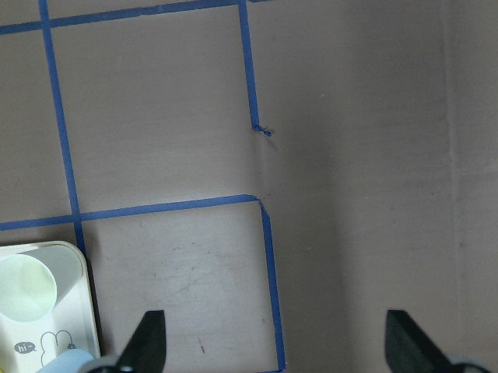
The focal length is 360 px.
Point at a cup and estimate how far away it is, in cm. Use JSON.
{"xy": [36, 277], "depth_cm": 46.5}
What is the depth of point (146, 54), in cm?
43.9
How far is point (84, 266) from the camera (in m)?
0.458
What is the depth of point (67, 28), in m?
0.436
